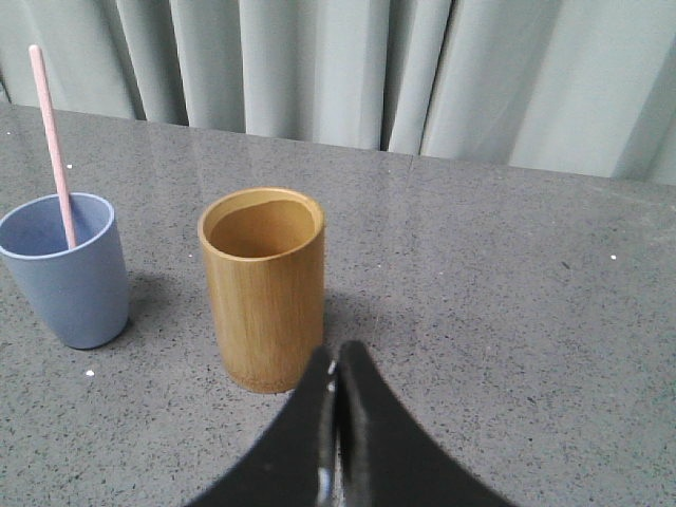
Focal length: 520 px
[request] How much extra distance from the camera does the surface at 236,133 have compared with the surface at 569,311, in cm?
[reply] 25.6 centimeters
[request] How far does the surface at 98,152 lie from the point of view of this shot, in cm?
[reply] 66.0 centimeters
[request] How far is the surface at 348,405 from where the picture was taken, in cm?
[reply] 8.8 centimeters
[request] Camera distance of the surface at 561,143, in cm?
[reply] 65.6 centimeters
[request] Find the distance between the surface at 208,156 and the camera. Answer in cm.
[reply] 65.9 centimeters
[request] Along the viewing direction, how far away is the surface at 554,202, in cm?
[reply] 59.6 centimeters
